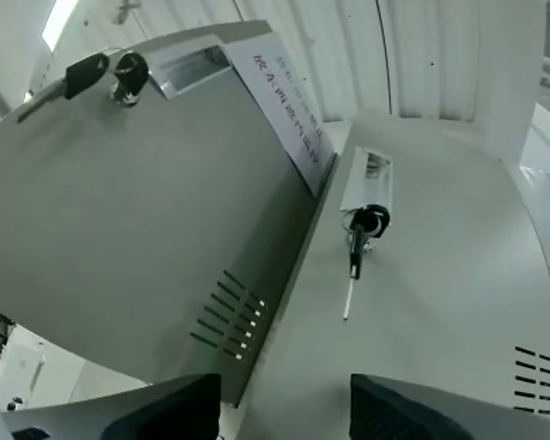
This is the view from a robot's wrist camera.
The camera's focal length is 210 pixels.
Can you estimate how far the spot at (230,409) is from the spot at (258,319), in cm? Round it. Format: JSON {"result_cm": 9}
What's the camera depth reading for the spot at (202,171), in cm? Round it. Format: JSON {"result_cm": 17}
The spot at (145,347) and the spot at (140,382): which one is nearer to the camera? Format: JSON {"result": "spot at (145,347)"}
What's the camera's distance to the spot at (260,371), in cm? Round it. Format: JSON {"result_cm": 16}
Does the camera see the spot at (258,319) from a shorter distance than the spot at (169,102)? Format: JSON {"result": false}
